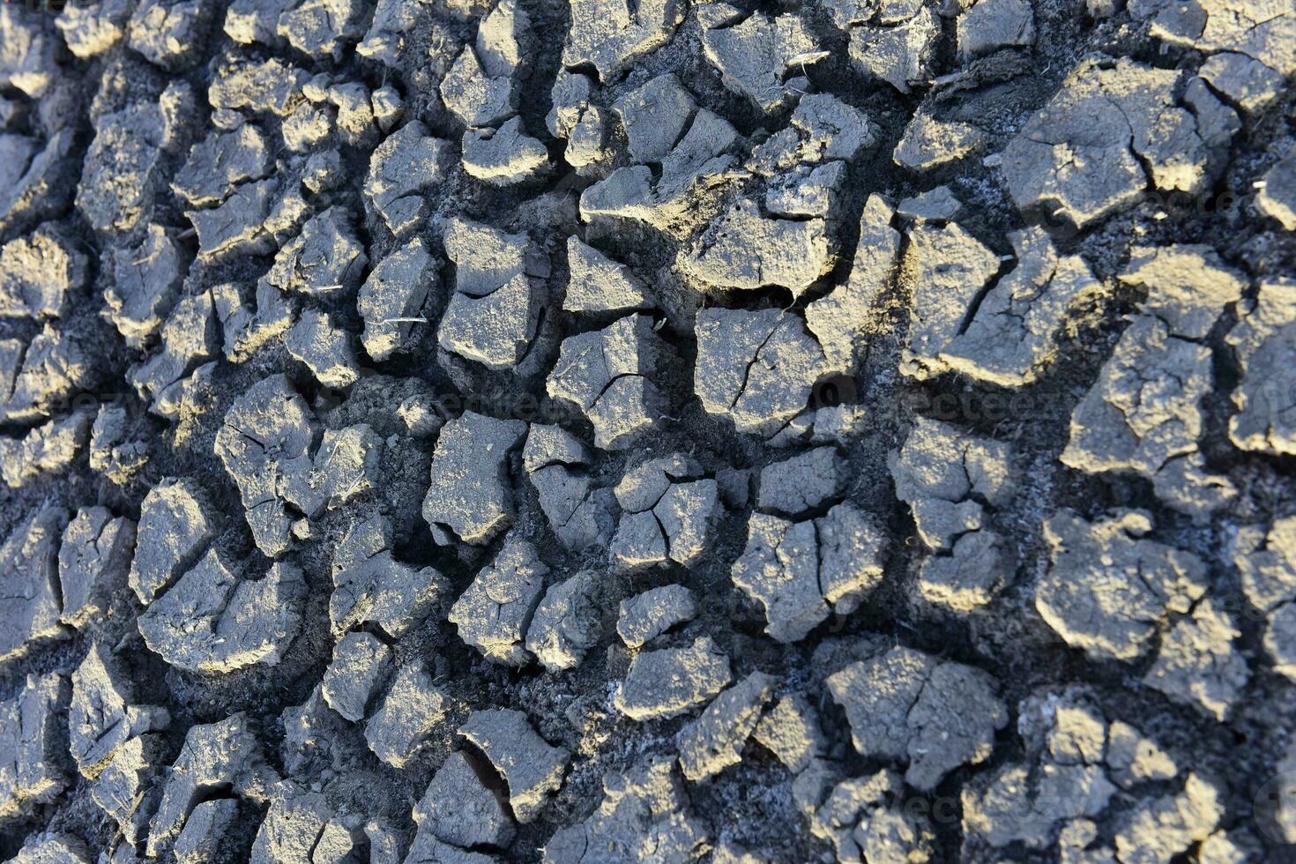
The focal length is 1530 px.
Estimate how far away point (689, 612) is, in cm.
56.0
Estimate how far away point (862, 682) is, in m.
0.523
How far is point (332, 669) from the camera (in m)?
0.618
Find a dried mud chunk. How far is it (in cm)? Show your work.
Location: (1107, 143)
Edge pixels: (1006, 176), (1193, 115)
Size in pixels = √((1193 - 1006)² + (176 - 115)²) = 197 px
Physical size ≈ 7.0 cm
Distance = focal length × physical size / size in pixels = 1530 × 7.0 / 197 = 54.4 cm
